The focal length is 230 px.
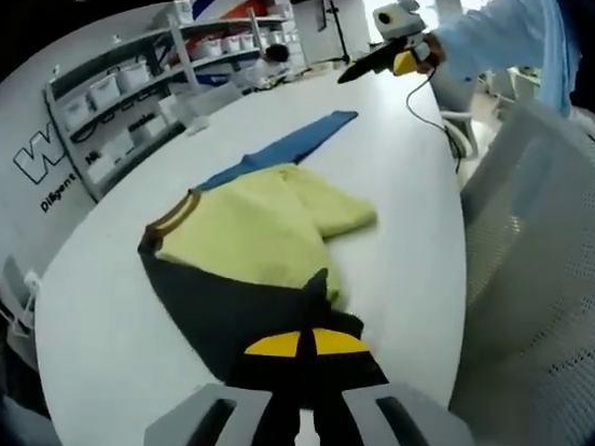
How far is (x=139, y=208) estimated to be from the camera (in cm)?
48.2

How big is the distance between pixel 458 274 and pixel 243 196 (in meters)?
0.318

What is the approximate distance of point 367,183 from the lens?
31.2 cm

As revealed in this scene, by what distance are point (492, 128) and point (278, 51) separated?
2.694 meters

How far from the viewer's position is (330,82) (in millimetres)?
1045

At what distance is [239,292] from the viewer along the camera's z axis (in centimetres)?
19.8

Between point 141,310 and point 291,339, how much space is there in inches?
10.32

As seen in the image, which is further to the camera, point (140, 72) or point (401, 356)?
point (140, 72)

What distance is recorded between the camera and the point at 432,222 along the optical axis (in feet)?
0.755

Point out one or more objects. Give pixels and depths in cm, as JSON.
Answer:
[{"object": "garment", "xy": [251, 248], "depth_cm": 27.1}]

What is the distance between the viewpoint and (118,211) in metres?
0.531

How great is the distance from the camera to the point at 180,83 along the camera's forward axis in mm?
2360

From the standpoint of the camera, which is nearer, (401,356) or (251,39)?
(401,356)

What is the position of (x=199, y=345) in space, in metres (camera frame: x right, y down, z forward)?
(-0.089, 0.109, 0.172)

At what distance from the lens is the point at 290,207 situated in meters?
0.277

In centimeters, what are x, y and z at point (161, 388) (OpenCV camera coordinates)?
(-14.4, 16.9, 15.7)

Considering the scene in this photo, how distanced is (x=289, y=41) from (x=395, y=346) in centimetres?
483.2

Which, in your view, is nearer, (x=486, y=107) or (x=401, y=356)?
(x=401, y=356)
